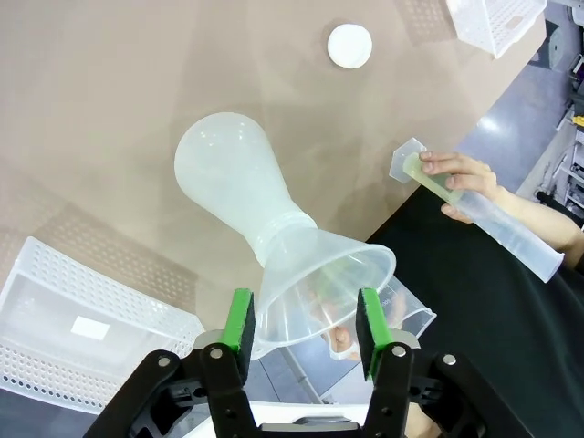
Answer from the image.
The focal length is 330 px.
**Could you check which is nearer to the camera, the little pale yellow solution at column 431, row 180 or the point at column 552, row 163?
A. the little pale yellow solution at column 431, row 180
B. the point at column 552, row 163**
A

